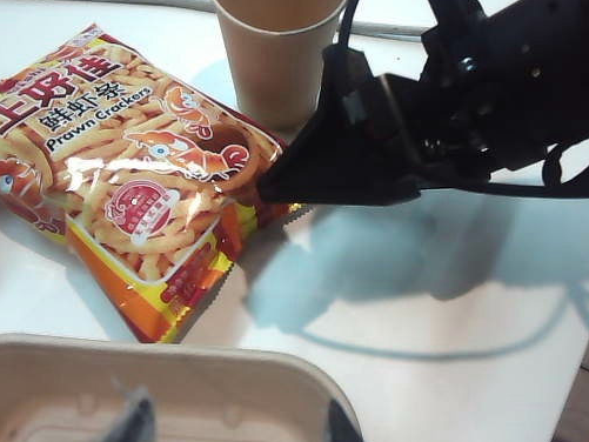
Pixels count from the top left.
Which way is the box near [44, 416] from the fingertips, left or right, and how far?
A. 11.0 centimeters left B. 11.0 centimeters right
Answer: A. 11.0 centimeters left
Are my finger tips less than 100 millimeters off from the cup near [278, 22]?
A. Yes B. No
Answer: B. No
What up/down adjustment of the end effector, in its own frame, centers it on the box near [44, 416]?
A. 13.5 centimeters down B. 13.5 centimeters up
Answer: A. 13.5 centimeters down
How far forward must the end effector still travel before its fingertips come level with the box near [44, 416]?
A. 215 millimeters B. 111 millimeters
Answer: B. 111 millimeters
